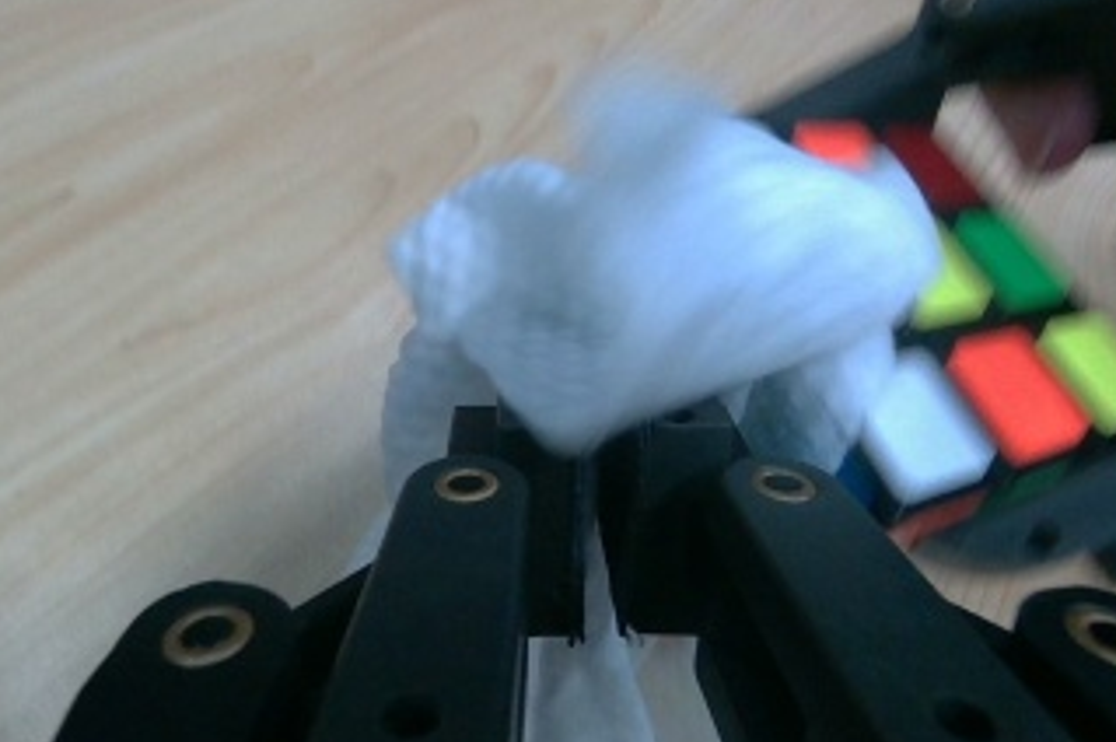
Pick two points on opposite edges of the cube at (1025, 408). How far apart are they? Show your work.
Real size ≈ 1.6 cm
Opposite edges: (977, 334), (1056, 454)
Size in the image = √((1056 − 977)² + (454 − 334)²) = 144 px
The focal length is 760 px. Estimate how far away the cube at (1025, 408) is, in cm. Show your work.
Depth = focal length × real size / size in the image = 760 × 1.6 / 144 = 8.4 cm
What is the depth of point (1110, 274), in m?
0.276
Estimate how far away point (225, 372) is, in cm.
19.7
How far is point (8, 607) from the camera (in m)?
0.157
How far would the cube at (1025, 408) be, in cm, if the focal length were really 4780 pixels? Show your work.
Depth = focal length × real size / size in the image = 4780 × 1.6 / 144 = 53.1 cm
